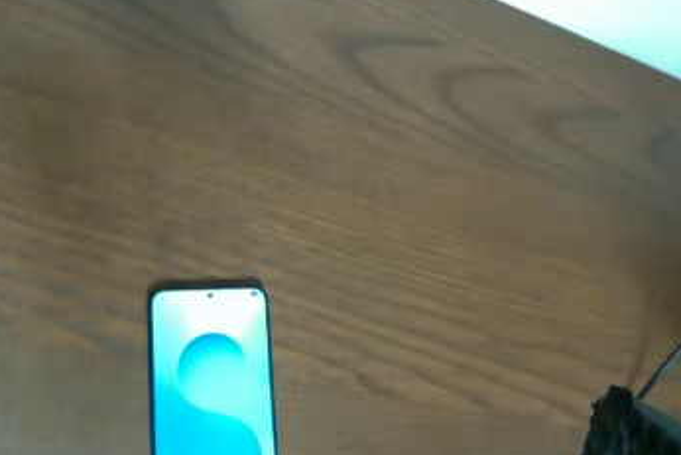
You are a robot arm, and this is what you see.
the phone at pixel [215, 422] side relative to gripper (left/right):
left
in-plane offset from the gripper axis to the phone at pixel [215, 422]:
left by 3.7 cm, then down by 20.7 cm
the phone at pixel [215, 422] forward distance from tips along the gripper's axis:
20.9 cm
